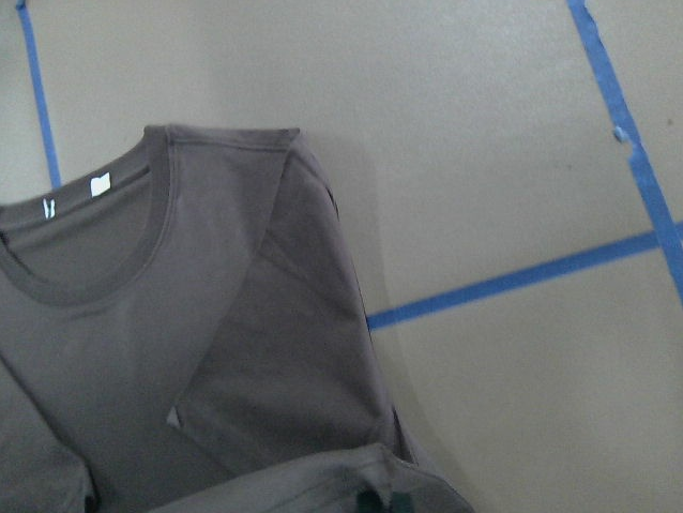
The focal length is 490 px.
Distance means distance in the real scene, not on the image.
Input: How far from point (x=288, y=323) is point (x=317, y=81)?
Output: Roughly 166 millimetres
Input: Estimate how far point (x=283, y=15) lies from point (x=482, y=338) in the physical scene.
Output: Roughly 260 millimetres
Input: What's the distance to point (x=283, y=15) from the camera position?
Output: Roughly 351 millimetres
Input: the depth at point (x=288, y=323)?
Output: Roughly 326 millimetres
